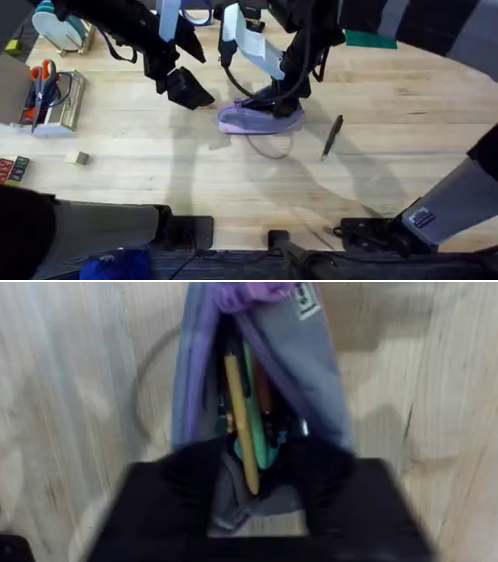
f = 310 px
<question>how far away is the surface at (380, 362) from the camera in this shot</question>
<answer>About 9.5 in.</answer>
<question>How far are the surface at (467, 286) and the surface at (372, 353) from each other?</question>
<answer>About 3.0 in.</answer>
<question>From this vantage point, how far off is the surface at (55, 510)?</question>
<answer>About 12.9 in.</answer>
<question>Estimate, in the real 3D scene, the distance from the surface at (55, 510) to the surface at (156, 351).</question>
<answer>About 8.1 in.</answer>
<question>How much deeper does the surface at (123, 403) sit in the image than the surface at (467, 286)?</question>
<answer>About 2.3 in.</answer>
<question>For this image, determine the depth of the surface at (372, 353).</question>
<answer>About 9.4 in.</answer>
<question>Distance of the surface at (156, 351) from the lens?</question>
<answer>About 10.1 in.</answer>
<question>So how far away from us is the surface at (125, 291) in this picture?</question>
<answer>About 9.5 in.</answer>
